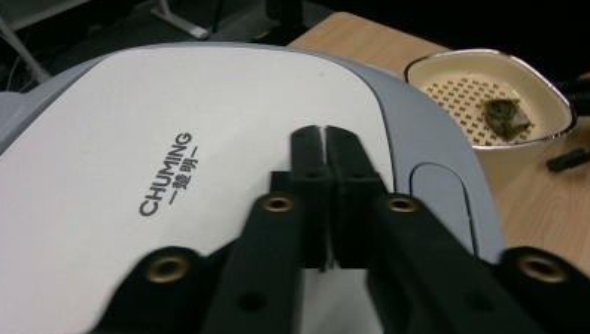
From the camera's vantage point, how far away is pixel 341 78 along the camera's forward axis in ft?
0.490

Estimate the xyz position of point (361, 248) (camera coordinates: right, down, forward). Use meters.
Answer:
(0.018, 0.022, 0.086)

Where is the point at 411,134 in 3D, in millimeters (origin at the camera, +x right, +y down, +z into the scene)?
(46, -13, 127)

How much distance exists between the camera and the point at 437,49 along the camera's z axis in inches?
22.88

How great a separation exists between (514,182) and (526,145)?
15.6cm

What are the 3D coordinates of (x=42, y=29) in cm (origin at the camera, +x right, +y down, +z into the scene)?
(-135.8, -74.2, 174.1)

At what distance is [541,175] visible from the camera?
0.410 m

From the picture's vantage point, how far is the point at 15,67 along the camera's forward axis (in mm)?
1657

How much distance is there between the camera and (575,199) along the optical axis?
387 millimetres

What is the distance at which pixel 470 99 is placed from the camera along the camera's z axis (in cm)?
35.3

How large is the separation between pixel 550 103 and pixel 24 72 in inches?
85.70

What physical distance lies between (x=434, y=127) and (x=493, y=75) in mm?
299

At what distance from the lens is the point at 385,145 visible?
0.413 ft

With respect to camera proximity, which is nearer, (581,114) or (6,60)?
(581,114)

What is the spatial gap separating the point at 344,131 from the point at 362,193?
0.112 ft

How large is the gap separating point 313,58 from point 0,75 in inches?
85.11

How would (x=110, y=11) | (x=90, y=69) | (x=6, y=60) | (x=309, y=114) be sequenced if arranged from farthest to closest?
(x=110, y=11) > (x=6, y=60) > (x=90, y=69) > (x=309, y=114)

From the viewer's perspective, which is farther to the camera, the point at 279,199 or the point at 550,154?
the point at 550,154

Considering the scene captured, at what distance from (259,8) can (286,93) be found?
2.037 meters

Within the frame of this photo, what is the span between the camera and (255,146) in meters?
0.121

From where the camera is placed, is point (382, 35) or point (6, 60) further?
point (6, 60)

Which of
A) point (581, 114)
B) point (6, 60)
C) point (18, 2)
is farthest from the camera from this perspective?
point (6, 60)

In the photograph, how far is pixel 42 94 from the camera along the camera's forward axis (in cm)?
15.2
